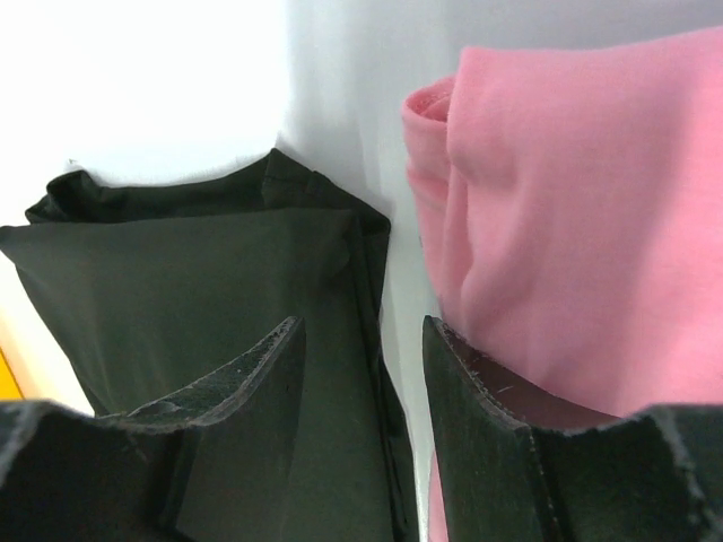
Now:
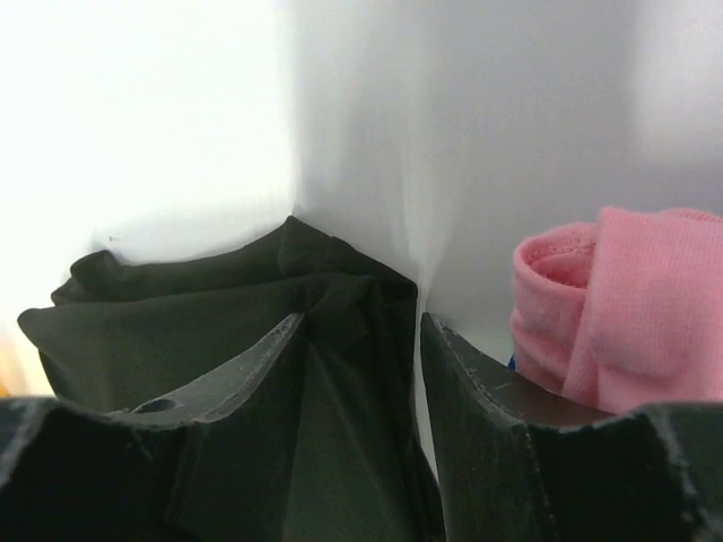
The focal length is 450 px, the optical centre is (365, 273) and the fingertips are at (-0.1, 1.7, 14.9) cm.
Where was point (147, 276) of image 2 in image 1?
[127, 198]
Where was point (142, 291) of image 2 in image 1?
[123, 214]
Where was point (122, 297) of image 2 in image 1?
[102, 218]
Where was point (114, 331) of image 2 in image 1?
[97, 253]
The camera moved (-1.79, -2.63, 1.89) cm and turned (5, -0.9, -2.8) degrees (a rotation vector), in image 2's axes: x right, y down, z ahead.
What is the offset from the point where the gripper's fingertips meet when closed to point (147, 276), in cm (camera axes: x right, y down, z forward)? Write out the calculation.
Same point in image 1: (127, 198)
Lens distortion: small
Without the rotation = (127, 198) rotated by (-5, 0.9, 2.8) degrees = (142, 227)
Parallax in y = 227 − 276 = -49 px
Pixels from centre = 227 − 273 = -46 px
Depth = (focal length × move down − pixels from centre × move ahead) / parallax = (450 × (-2.63) − (-46) × 1.89) / (-49) = (-1183.5 − (-86.94)) / (-49) = -1096.56 / (-49) = 22.4 cm
Right of the camera = (x − centre x) × depth / focal length = (147 − 365) × 22.4 / 450 = -10.9 cm
Down from the camera = (y − centre y) × depth / focal length = (276 − 273) × 22.4 / 450 = 0.1 cm
Offset = (right, down, depth) − fingertips = (-10.9, 0.1, 22.4) − (-0.1, 1.7, 14.9) = (-10.8, -1.6, 7.5) cm
Would the fingertips close on that exact spot? no
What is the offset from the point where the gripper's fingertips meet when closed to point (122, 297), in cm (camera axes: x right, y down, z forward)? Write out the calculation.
Same point in image 1: (102, 218)
Lens distortion: small
Without the rotation = (102, 218) rotated by (-5, 0.9, 2.8) degrees = (115, 245)
Parallax in y = 245 − 297 = -52 px
Pixels from centre = 245 − 273 = -28 px
Depth = (focal length × move down − pixels from centre × move ahead) / parallax = (450 × (-2.63) − (-28) × 1.89) / (-52) = (-1183.5 − (-52.92)) / (-52) = -1130.58 / (-52) = 21.7 cm
Right of the camera = (x − centre x) × depth / focal length = (122 − 365) × 21.7 / 450 = -11.7 cm
Down from the camera = (y − centre y) × depth / focal length = (297 − 273) × 21.7 / 450 = 1.2 cm
Offset = (right, down, depth) − fingertips = (-11.7, 1.2, 21.7) − (-0.1, 1.7, 14.9) = (-11.6, -0.5, 6.8) cm
Would the fingertips close on that exact spot? no
